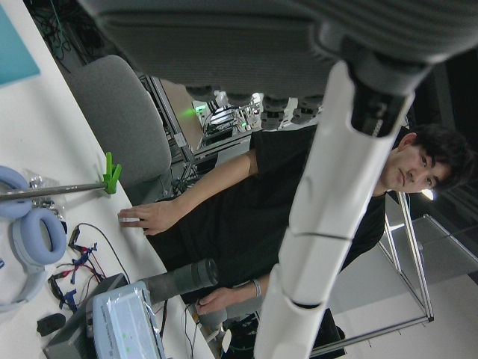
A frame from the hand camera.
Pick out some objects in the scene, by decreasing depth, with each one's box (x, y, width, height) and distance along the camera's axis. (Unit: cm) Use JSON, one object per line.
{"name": "grey office chair", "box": [65, 55, 106, 133], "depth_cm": 131.8}
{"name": "green clamp", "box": [103, 152, 19, 42], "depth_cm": 101.6}
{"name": "dark grey cylinder", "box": [141, 259, 76, 45], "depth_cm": 97.4}
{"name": "light blue box", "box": [0, 6, 40, 80], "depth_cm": 71.7}
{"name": "blue headphones", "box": [0, 166, 66, 147], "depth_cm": 55.1}
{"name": "metal rod", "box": [0, 183, 107, 19], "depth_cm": 54.8}

